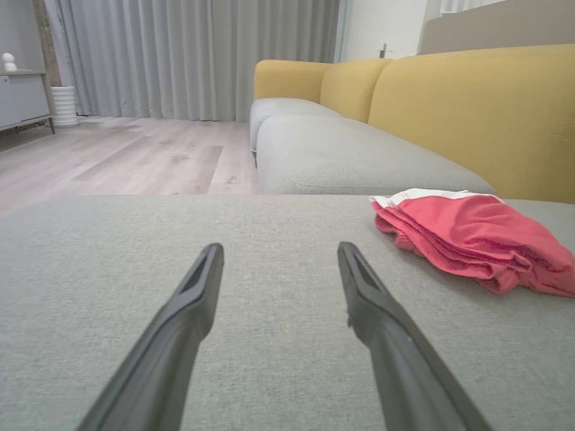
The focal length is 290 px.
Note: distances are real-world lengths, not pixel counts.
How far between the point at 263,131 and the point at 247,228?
1.11 meters

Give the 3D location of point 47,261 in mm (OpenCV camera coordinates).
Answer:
(-235, 45, 271)

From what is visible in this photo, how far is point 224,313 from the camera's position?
222 mm

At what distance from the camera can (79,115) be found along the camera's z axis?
3.31 meters

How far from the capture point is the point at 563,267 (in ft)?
0.79

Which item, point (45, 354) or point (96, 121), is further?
point (96, 121)

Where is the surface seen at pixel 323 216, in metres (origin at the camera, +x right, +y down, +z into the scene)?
(0.046, 0.001, 0.383)

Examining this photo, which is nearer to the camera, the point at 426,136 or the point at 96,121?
the point at 426,136

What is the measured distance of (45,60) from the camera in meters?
2.50

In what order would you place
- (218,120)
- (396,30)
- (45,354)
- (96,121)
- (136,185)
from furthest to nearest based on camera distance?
(218,120) > (96,121) > (396,30) > (136,185) > (45,354)

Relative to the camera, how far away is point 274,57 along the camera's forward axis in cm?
334.9

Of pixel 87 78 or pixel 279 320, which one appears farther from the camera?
pixel 87 78

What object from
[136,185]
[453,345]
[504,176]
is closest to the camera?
[453,345]

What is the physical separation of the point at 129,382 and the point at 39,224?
400 mm

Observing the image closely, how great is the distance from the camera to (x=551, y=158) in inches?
26.52

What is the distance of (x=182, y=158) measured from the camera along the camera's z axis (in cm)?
196.2

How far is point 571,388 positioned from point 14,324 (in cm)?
39.6

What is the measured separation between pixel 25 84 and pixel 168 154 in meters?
1.22

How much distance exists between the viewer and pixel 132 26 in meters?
3.04

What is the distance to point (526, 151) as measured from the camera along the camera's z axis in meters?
0.71

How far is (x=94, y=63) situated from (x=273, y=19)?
2005 mm

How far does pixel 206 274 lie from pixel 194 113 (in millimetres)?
3749

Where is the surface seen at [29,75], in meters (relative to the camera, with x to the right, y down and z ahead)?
(-1.917, -1.046, 2.080)
